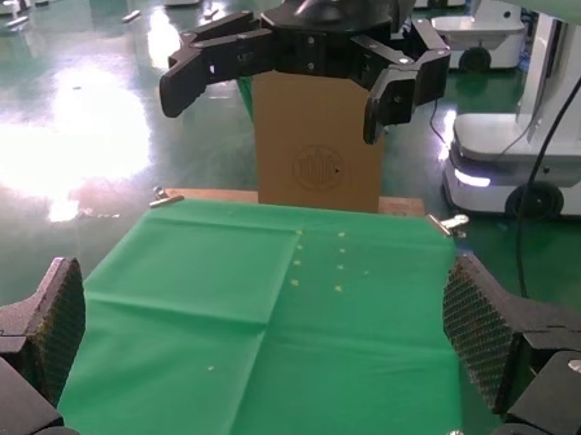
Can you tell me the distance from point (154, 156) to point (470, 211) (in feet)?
4.802

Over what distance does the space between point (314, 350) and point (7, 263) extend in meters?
1.584

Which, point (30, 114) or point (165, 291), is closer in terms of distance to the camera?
point (165, 291)

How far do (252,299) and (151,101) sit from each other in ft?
8.811

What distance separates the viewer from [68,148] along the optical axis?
2.749m

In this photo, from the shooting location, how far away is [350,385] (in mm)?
712

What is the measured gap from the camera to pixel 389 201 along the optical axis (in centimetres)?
207.6

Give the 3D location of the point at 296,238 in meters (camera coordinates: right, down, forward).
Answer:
(0.007, 0.038, 0.991)

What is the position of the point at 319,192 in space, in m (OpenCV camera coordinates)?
(0.080, -0.073, 1.690)

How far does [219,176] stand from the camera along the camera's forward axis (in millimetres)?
2539

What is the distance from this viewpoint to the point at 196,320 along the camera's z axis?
2.623 ft

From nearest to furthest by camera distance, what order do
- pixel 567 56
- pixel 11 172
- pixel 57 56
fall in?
pixel 567 56 < pixel 11 172 < pixel 57 56

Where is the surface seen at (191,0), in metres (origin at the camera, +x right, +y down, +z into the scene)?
(-0.895, -1.934, 5.048)

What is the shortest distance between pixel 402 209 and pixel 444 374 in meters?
1.322

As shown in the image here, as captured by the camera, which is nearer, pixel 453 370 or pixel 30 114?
pixel 453 370

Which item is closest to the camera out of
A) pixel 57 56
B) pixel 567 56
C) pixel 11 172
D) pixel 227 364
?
pixel 227 364

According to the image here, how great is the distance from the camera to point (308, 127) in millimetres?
1587

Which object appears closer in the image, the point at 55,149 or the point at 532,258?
the point at 532,258

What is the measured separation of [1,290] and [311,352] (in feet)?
4.785

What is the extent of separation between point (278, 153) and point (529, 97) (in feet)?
2.839

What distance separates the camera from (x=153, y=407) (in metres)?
0.665

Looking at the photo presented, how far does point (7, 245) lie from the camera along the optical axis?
202.9cm

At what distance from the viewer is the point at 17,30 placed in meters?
4.576
